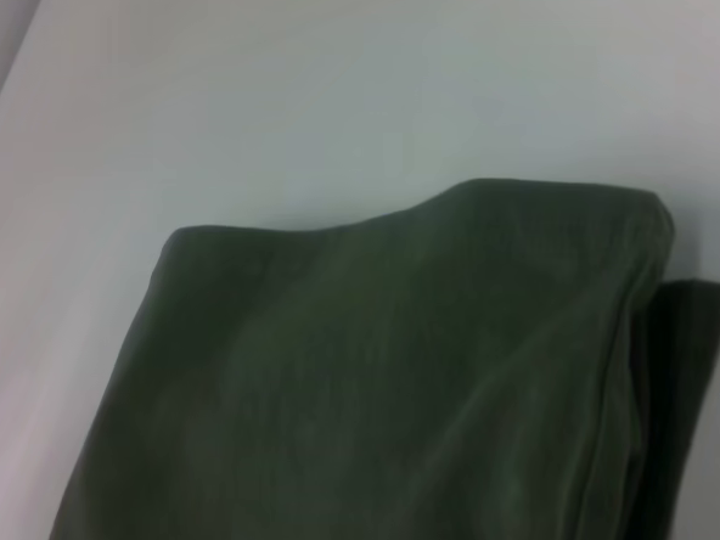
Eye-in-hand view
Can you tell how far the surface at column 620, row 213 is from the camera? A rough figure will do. Its depth is about 0.21m.
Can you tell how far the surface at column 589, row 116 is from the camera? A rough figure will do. Its depth is about 0.27m.
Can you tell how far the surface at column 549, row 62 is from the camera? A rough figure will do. Its depth is about 0.29m.
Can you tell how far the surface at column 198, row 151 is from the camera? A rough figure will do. Its depth is about 0.44m.
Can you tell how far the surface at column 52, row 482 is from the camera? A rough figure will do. Its depth is about 0.39m.
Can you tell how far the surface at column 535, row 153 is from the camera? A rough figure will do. Its depth is about 0.27m.
